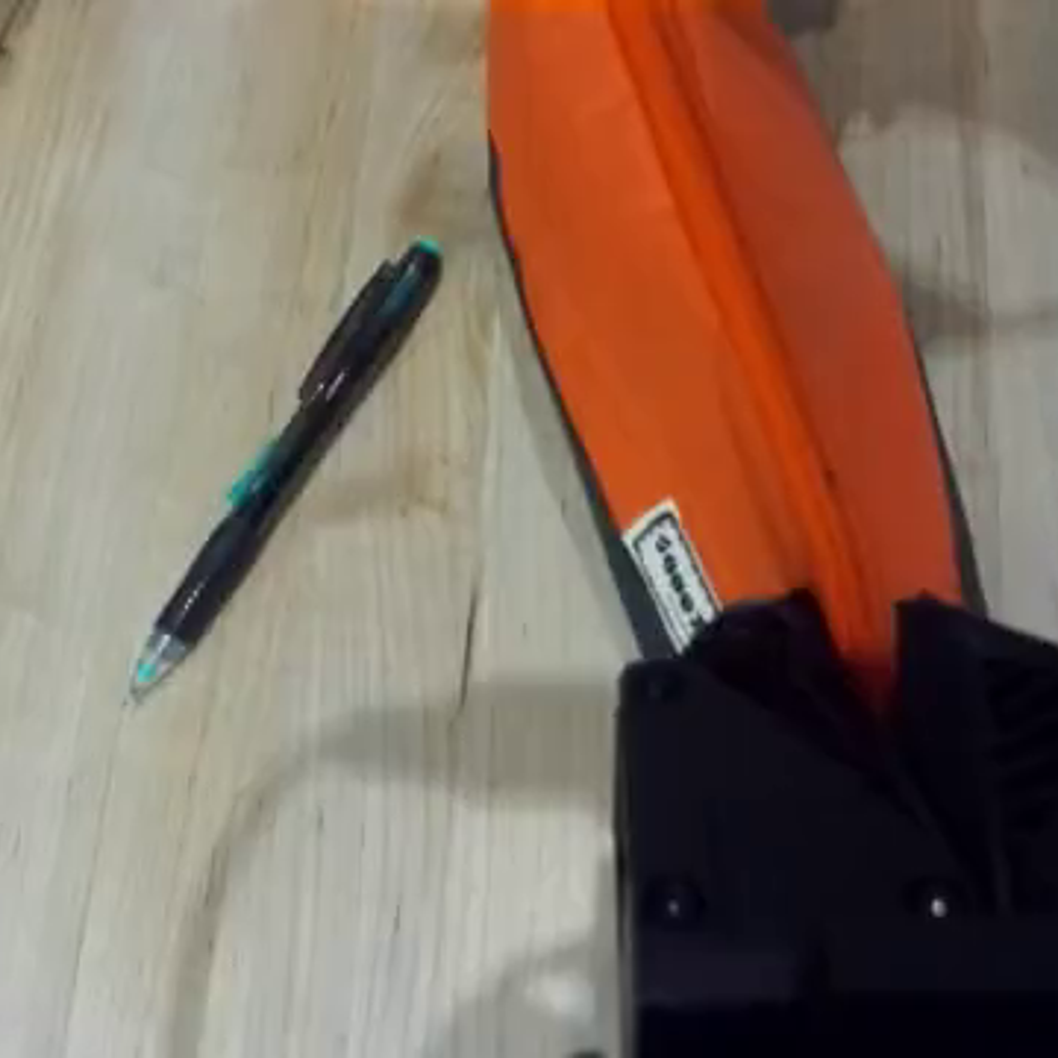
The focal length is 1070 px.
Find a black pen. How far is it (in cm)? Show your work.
Location: (389, 304)
Edges: (130, 691), (430, 241)
Size in the image = √((430 − 130)² + (691 − 241)²) = 541 px
Actual size ≈ 14.8 cm
Depth = focal length × actual size / size in the image = 1070 × 14.8 / 541 = 29.3 cm
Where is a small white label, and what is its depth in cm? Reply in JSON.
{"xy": [656, 542], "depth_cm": 22.1}
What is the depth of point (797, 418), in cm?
19.8
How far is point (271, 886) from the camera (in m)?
0.27
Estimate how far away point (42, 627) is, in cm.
29.3
